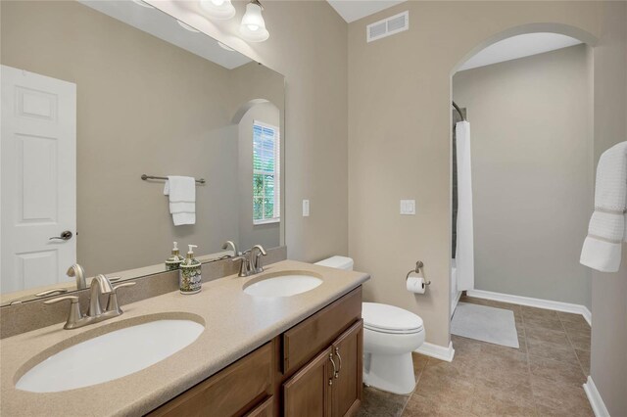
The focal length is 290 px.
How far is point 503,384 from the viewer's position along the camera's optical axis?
1.92 metres

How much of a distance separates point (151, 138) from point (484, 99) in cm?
369

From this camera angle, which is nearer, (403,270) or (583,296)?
(403,270)

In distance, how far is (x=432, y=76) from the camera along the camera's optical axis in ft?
7.30

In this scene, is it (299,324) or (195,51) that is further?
(195,51)

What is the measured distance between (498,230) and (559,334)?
1204 millimetres

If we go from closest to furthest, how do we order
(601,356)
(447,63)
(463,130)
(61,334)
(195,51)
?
(61,334)
(195,51)
(601,356)
(447,63)
(463,130)

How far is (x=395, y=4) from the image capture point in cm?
236

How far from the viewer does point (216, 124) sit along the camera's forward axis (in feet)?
4.82

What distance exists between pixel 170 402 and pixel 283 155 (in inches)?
59.3

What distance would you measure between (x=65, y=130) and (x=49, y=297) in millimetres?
535

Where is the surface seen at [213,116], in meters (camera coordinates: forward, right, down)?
(1.45, -0.50, -0.46)

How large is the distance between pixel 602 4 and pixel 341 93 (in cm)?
166

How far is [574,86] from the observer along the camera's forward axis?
300 cm

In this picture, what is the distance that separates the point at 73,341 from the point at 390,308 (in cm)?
176

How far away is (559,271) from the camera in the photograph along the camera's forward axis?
10.2ft

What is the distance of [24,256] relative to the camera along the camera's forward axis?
34.3 inches

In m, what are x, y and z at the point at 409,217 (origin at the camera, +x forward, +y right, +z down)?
(2.35, 0.78, 0.08)

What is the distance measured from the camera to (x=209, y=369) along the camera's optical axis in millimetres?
686

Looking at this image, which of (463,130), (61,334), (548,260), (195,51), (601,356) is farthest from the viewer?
(548,260)

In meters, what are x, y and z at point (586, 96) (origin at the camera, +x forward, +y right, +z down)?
(2.95, 2.78, -1.14)

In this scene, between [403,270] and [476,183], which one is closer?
[403,270]

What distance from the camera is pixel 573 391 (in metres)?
1.84
